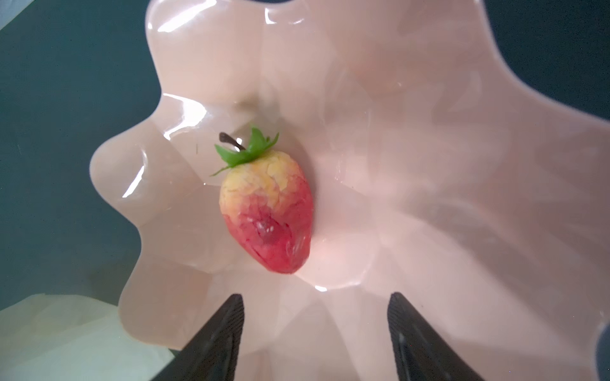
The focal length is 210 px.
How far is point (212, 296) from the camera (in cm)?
16.4
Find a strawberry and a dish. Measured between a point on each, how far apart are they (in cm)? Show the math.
Strawberry: at (267, 210), depth ~ 10.9 cm
Dish: at (429, 164), depth ~ 11.0 cm
Offset in the image plane ~ 8.6 cm
Depth offset = 11.0 - 10.9 = 0.1 cm
Distance = sqrt(offset in the image plane**2 + depth offset**2) = sqrt(8.6**2 + 0.1**2) = 8.6 cm
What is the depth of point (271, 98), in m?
0.12
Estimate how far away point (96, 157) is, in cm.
12.2
